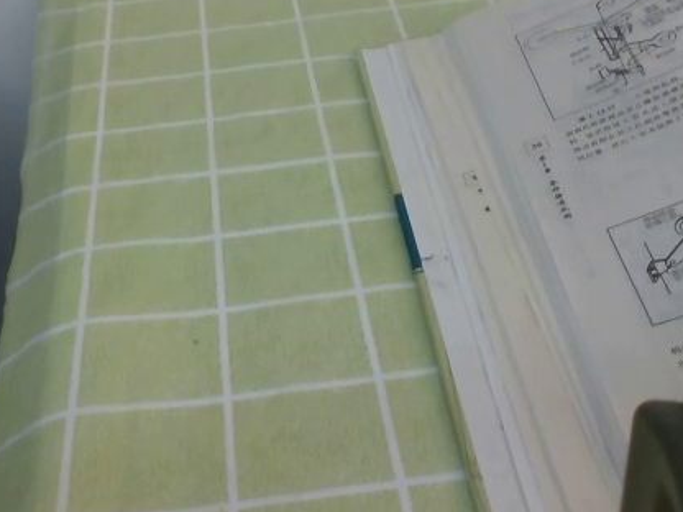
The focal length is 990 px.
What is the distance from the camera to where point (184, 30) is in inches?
19.80

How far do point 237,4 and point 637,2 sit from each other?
0.21 m

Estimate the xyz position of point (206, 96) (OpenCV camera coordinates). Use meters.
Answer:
(-0.063, -0.075, 0.457)

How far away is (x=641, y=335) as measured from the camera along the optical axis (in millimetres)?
316

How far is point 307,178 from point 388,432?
0.436 ft

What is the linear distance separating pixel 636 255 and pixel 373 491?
119mm

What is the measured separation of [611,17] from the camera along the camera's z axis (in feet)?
1.37

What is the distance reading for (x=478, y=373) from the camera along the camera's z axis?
32.4cm

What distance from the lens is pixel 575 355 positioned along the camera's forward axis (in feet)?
1.06

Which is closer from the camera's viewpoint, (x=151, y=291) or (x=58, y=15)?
(x=151, y=291)

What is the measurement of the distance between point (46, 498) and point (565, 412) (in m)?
0.16

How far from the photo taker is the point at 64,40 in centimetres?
50.5

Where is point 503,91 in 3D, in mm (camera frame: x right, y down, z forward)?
(68, -70, 420)

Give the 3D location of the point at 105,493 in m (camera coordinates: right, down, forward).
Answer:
(-0.071, 0.072, 0.302)

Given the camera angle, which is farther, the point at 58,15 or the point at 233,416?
the point at 58,15

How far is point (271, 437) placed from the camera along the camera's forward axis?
31.4 centimetres

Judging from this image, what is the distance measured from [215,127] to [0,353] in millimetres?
141

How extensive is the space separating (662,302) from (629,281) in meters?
0.01

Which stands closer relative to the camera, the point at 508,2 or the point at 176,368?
the point at 176,368

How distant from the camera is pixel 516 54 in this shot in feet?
1.42

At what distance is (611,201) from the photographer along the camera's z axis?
35.4 cm
